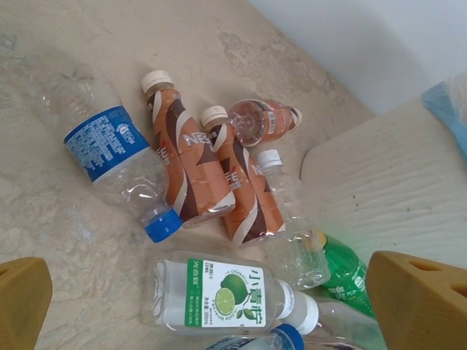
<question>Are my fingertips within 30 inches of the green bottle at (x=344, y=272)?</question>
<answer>Yes</answer>
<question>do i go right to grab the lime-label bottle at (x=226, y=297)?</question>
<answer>Yes</answer>
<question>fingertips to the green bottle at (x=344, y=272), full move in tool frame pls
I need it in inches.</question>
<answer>6.9 inches right, then 9.2 inches down, then 8.6 inches forward</answer>
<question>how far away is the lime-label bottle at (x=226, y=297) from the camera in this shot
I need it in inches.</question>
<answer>11.0 inches</answer>
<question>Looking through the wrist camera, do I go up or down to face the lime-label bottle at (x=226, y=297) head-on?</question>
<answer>Down</answer>
